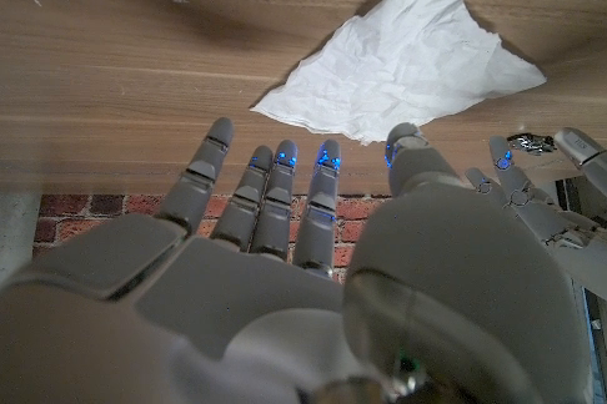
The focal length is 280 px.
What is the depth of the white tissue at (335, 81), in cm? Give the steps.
Real span ≈ 19.9 cm
Edges: (254, 110), (483, 29)
Span in the image = √((483 - 254)² + (110 - 29)²) = 243 px
Distance from the camera = focal length × real span / span in the image = 280 × 19.9 / 243 = 22.9 cm
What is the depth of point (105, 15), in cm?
17.2
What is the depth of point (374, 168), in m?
0.568
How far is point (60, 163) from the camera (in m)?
0.483
